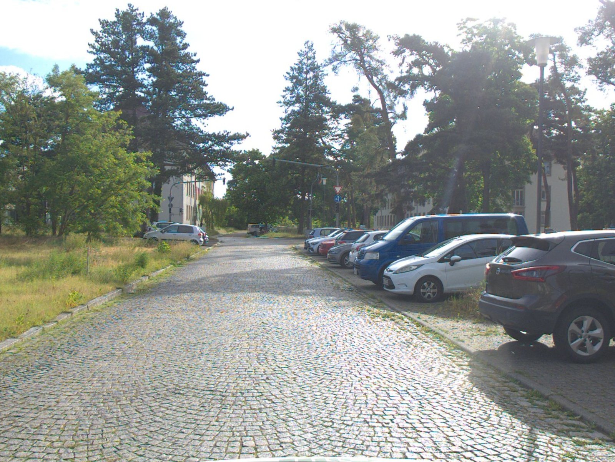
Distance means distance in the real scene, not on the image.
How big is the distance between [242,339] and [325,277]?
11.5 metres

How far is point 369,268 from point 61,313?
8.55 metres

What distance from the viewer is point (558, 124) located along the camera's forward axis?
7762 centimetres

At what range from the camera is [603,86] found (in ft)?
202

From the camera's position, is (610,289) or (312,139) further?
(312,139)

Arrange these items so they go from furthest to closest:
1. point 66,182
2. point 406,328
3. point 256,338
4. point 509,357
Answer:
point 66,182
point 406,328
point 256,338
point 509,357

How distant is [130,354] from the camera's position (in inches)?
292

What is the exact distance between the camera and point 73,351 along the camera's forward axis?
7.66 metres

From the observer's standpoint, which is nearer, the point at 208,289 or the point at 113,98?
the point at 208,289

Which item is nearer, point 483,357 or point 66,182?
point 483,357

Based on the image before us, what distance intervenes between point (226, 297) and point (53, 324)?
14.6ft

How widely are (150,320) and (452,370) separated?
5.23 meters

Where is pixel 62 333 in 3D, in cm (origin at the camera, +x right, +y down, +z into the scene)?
(-365, 146, 917)

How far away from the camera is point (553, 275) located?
7.77 metres

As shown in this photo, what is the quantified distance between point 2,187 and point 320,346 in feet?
109

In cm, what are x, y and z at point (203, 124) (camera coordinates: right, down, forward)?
(-1038, -1009, 6146)

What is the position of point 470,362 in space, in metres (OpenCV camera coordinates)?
(2.07, 1.59, 7.95)

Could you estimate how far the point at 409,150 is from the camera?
138 ft

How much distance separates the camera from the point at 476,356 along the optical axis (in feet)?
27.0

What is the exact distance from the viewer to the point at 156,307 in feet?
39.5

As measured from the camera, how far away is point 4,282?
1389 cm

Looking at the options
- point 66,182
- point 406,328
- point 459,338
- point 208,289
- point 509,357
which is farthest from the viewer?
point 66,182

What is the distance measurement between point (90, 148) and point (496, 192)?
34137mm
